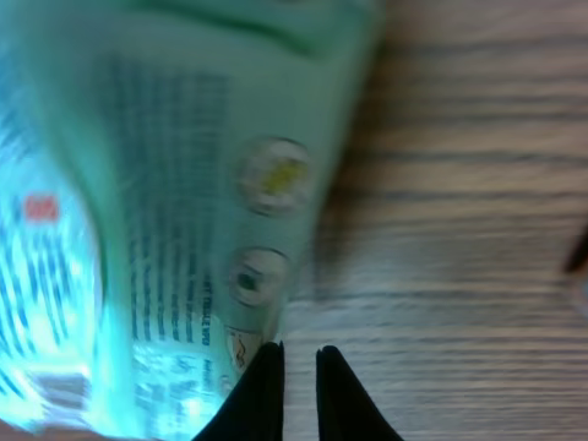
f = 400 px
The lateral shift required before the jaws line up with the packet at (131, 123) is 3.5 centimeters left.
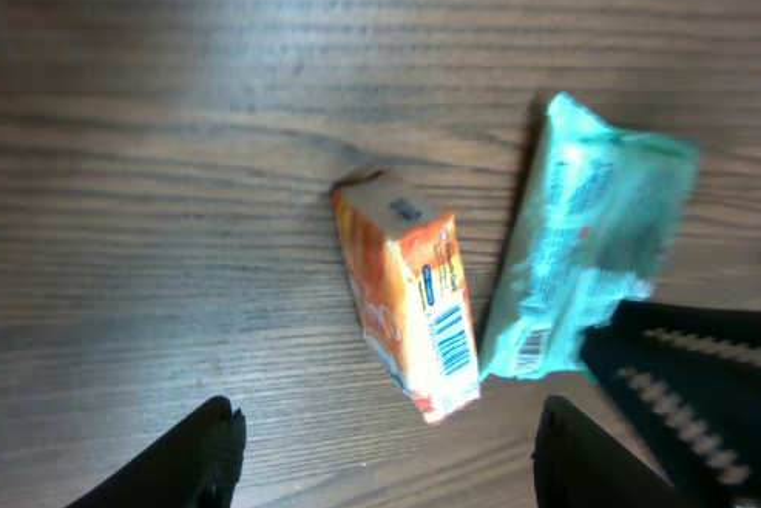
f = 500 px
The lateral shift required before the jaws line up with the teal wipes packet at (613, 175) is 9.1 centimeters right.
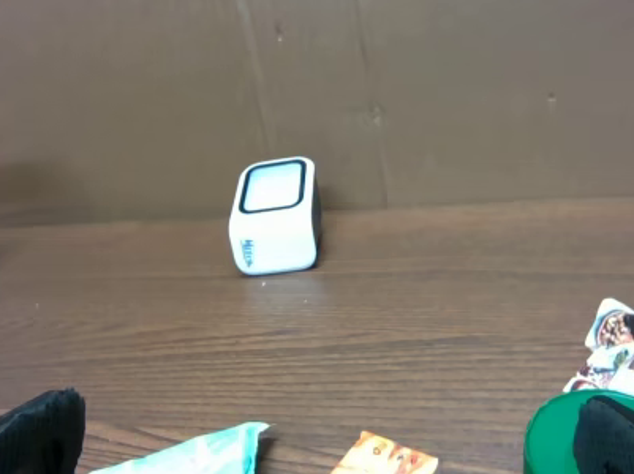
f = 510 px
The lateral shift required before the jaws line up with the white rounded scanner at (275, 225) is 6.1 centimeters left.
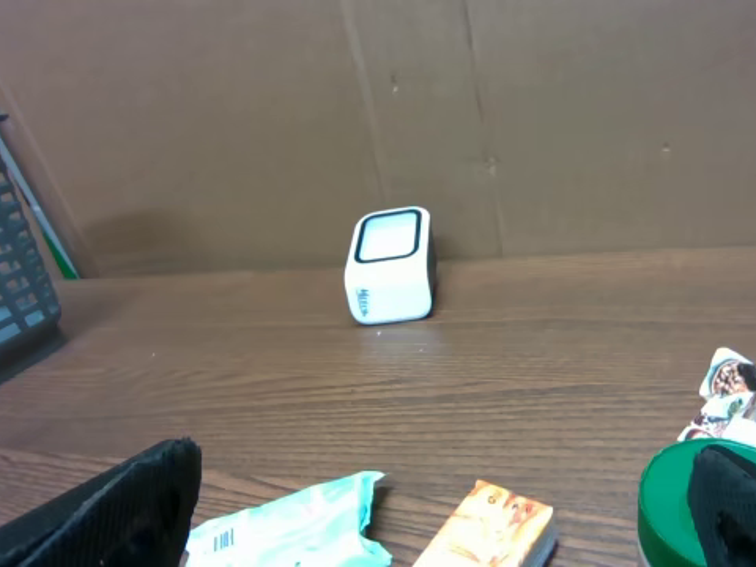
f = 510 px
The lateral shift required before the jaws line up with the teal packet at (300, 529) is 8.6 centimeters left.
